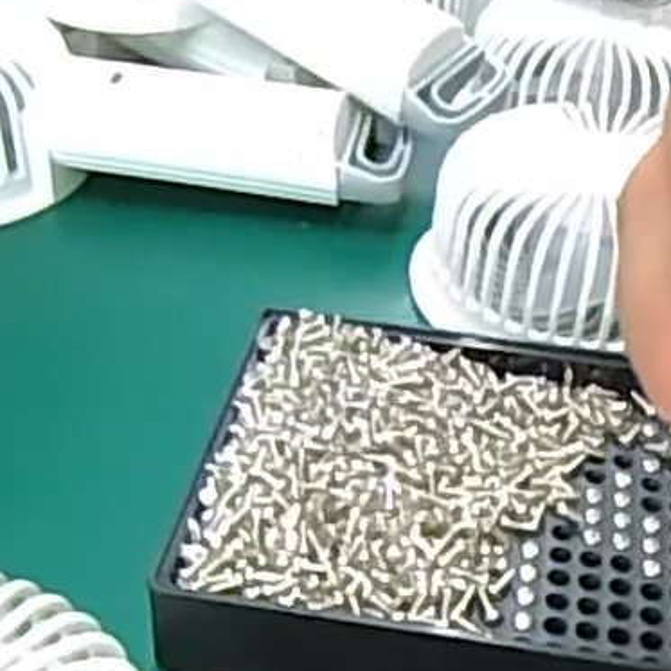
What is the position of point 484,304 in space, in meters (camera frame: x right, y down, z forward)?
(0.038, -0.008, 0.299)

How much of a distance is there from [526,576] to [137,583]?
14.3 cm

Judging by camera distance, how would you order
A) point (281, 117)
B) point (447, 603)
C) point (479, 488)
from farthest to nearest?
point (281, 117)
point (479, 488)
point (447, 603)

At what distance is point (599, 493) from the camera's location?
24.4cm

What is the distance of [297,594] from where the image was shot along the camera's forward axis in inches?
8.45

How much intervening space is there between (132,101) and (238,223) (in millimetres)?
45

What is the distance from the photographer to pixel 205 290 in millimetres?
352

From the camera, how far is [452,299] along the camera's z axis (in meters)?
0.306

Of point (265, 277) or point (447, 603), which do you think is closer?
point (447, 603)

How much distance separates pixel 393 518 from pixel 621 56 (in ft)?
0.625

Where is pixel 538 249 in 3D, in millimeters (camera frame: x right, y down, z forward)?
(51, -21, 294)

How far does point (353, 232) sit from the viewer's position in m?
0.349

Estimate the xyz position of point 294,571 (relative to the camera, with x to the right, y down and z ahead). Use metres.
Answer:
(-0.008, 0.044, 0.218)

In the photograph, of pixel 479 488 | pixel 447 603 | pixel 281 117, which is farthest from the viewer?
pixel 281 117

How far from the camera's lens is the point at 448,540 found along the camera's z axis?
0.747 ft

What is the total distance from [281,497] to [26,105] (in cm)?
16.4

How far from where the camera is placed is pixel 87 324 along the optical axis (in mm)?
349

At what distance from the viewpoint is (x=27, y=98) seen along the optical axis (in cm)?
34.0

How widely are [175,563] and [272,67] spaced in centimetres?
20.1

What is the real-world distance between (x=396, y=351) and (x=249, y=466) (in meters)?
0.050

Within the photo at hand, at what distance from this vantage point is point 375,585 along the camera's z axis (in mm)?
217

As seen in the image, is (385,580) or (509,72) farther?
(509,72)

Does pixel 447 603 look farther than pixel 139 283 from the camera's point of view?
No
